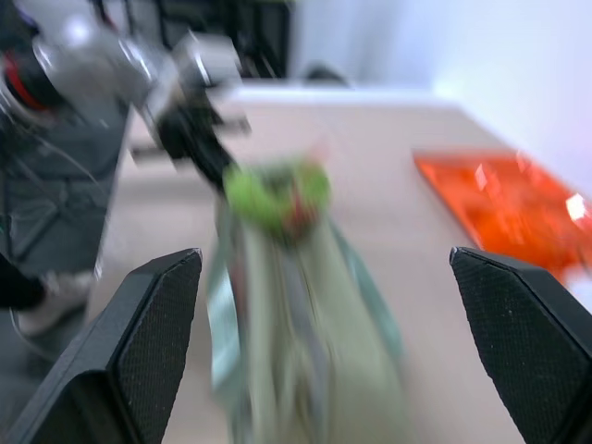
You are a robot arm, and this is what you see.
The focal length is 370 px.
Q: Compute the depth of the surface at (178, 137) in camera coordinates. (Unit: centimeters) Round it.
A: 33 cm
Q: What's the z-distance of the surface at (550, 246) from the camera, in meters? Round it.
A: 0.43 m
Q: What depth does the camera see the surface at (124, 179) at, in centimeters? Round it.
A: 51 cm
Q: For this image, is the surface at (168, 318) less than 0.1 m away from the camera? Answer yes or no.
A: Yes
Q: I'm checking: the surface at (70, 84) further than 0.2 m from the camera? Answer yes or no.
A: Yes
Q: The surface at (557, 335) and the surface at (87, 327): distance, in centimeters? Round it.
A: 8 cm
